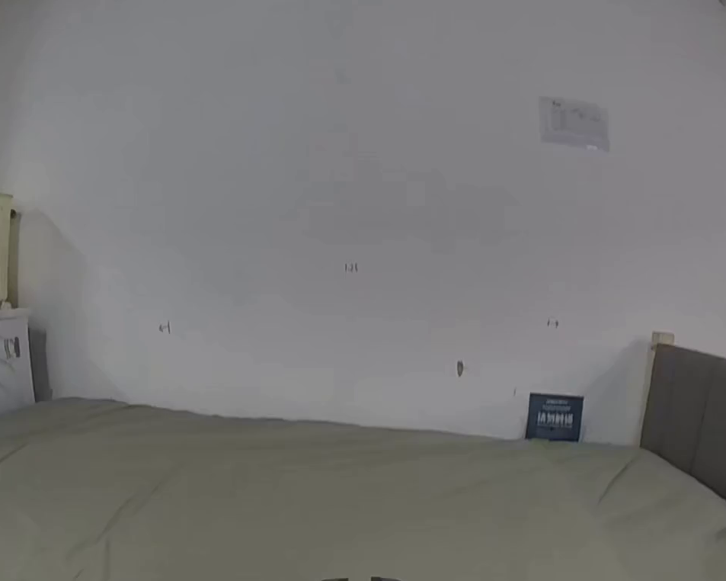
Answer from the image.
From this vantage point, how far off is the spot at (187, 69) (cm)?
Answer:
141.0 centimeters
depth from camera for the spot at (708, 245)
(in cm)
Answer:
114.6 centimeters
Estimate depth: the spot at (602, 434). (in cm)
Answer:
117.2 centimeters
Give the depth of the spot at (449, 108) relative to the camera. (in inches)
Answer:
50.3 inches
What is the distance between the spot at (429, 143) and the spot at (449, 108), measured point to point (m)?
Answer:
0.137 meters
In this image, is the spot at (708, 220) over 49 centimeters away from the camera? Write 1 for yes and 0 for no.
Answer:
1
